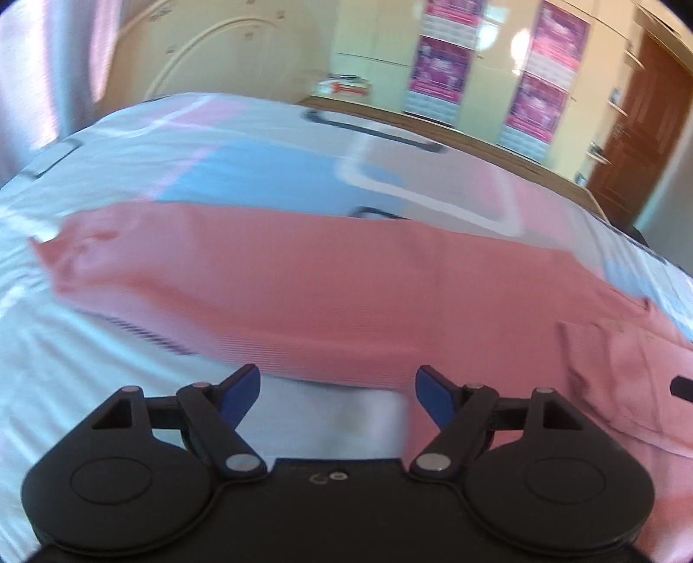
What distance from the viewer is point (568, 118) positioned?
1.753 meters

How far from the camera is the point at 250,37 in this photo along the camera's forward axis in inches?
40.02

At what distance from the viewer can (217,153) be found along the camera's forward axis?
0.375 m

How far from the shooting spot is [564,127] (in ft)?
5.953

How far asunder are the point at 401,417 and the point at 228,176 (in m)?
0.315

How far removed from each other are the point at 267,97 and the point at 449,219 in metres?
1.468

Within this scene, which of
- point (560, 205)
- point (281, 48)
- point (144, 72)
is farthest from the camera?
point (281, 48)

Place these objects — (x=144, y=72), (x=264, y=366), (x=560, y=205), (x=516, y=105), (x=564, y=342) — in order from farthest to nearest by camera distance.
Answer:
(x=516, y=105), (x=144, y=72), (x=560, y=205), (x=564, y=342), (x=264, y=366)

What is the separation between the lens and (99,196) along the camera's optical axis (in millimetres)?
279

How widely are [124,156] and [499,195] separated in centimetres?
53.6

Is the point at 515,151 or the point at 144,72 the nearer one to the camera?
the point at 144,72

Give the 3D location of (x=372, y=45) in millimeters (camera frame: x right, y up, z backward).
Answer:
(242, 1869, -1879)

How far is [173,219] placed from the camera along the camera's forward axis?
0.902 feet

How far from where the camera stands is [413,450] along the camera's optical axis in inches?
6.88

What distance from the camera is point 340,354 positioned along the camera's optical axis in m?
0.212

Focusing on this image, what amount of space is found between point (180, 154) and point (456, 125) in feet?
7.809

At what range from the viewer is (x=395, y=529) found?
4.3 centimetres

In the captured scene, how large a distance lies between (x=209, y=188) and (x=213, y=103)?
12.09 inches

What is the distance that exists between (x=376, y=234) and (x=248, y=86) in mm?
1332

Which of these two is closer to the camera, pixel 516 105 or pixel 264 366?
pixel 264 366

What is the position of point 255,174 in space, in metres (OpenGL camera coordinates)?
(-0.100, 0.141, -0.353)

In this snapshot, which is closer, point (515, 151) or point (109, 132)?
point (109, 132)

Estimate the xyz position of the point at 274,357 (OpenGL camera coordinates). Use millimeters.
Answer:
(-43, -41, -204)
